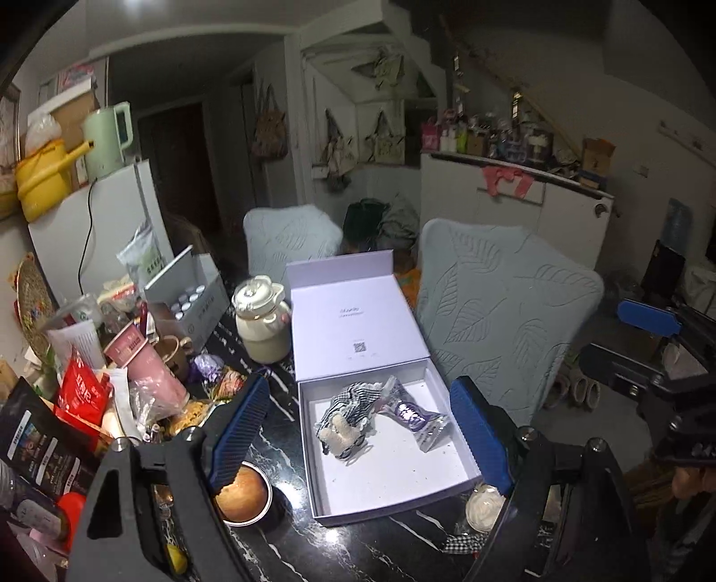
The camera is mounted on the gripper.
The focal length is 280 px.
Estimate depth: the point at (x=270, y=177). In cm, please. 217.7 cm
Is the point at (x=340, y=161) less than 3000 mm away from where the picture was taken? yep
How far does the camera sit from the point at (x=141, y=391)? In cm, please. 31.2 cm
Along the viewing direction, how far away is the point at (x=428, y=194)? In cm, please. 164.3 cm
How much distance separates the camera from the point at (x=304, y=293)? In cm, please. 56.1 cm
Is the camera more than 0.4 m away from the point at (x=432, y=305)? yep
